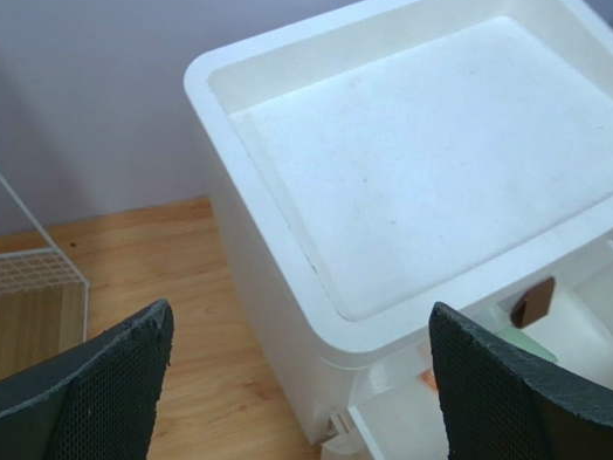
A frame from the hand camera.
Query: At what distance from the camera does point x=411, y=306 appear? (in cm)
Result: 24.3 centimeters
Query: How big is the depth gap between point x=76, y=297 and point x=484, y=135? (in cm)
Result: 18.6 centimeters
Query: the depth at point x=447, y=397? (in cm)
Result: 12.6 centimeters
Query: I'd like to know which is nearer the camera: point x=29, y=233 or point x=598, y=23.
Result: point x=598, y=23
